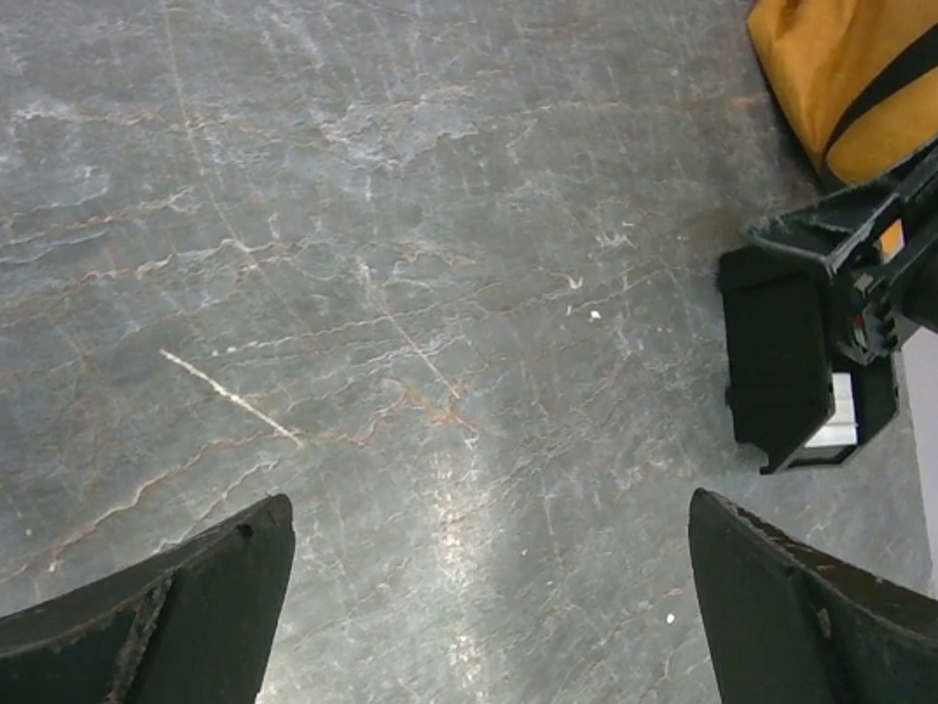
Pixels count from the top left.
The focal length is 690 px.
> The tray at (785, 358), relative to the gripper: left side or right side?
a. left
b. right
b
